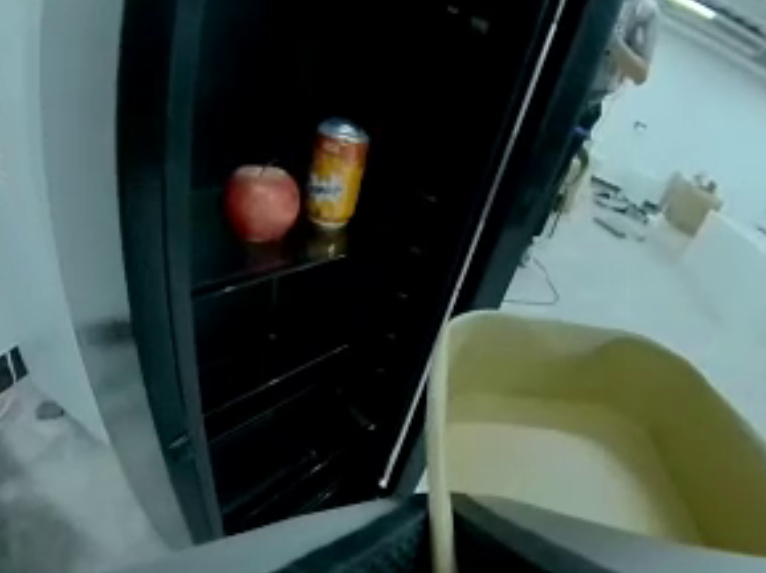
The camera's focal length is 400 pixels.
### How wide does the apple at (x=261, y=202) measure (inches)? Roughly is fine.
3

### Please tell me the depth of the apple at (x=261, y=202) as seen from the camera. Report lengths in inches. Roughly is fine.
14

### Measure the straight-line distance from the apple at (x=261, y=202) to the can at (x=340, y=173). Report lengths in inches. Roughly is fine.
4

